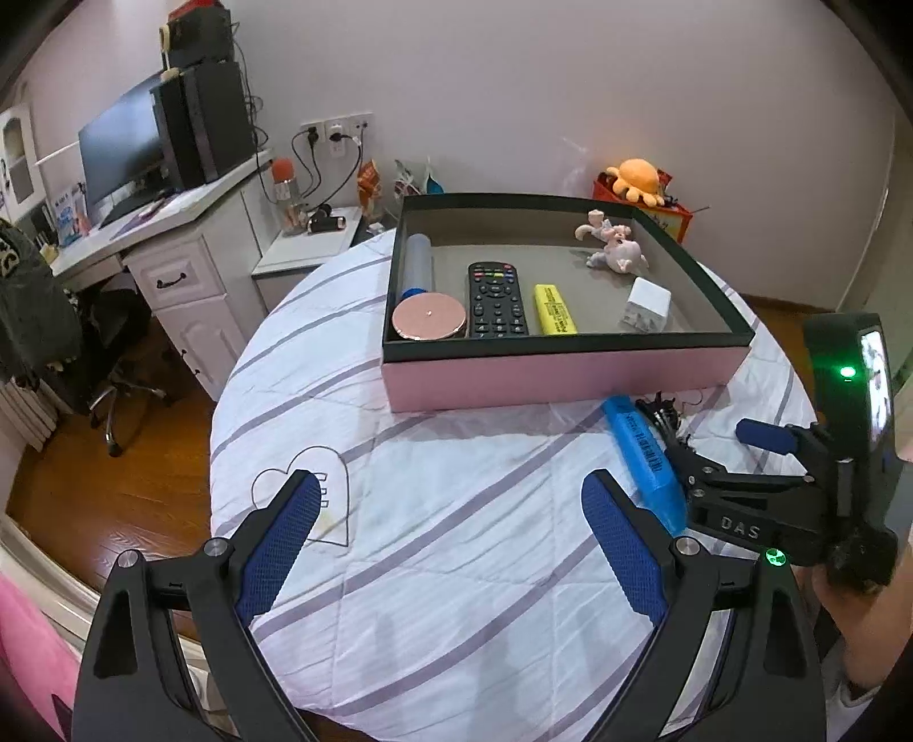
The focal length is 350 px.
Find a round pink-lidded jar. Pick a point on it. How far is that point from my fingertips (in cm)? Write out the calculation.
Where the fingertips would meet: pixel (447, 467), depth ≈ 13.1 cm
Round pink-lidded jar: pixel (428, 318), depth ≈ 20.4 cm
Forward = object depth - fingertip depth = 20.4 - 13.1 = 7.3 cm
Right of the fingertips ≈ -1.1 cm
Down from the fingertips ≈ -6.8 cm
Straight-line distance = √(forward² + right² + down²) = √(7.3² + (-1.1)² + (-6.8)²) = 10.0 cm
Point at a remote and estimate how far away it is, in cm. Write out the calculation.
Location: (496, 300)
Edge pixels: (469, 300), (522, 300)
Apparent size = 522 - 469 = 53 px
True size ≈ 4.2 cm
Depth = focal length · true size / apparent size = 350 · 4.2 / 53 = 27.7 cm
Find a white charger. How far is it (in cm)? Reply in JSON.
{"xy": [648, 303], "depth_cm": 26.2}
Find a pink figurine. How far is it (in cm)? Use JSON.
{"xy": [617, 251], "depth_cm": 30.8}
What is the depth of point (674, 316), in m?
0.285
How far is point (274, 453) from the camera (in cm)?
20.0
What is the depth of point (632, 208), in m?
0.344
